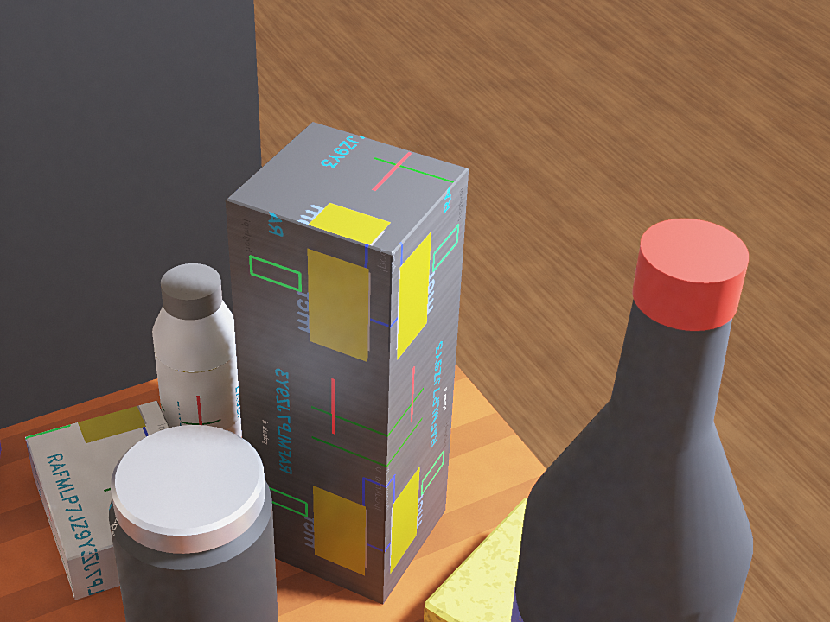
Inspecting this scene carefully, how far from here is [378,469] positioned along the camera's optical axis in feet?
1.94

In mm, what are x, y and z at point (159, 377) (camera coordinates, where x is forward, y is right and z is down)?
(700, -134, 35)

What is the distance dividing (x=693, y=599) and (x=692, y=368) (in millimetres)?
82

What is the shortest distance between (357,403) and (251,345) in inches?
2.12

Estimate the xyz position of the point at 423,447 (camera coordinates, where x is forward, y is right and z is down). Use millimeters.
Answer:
(626, 4, 64)

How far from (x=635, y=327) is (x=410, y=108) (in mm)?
2218

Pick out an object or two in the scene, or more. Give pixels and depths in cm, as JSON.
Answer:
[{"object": "bottle", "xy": [196, 351], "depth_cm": 67.6}, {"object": "jar", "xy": [194, 529], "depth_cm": 54.4}]

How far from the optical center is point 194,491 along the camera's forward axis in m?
0.56

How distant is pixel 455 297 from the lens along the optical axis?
59.9cm

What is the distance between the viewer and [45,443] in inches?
26.88

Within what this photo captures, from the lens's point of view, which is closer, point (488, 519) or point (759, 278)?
point (488, 519)

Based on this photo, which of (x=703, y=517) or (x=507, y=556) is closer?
(x=703, y=517)

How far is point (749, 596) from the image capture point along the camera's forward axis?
65.87 inches

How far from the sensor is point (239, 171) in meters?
1.02

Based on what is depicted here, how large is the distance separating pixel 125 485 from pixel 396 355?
0.13 meters

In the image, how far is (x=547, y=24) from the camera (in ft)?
9.36

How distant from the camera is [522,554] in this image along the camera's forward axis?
1.472 feet
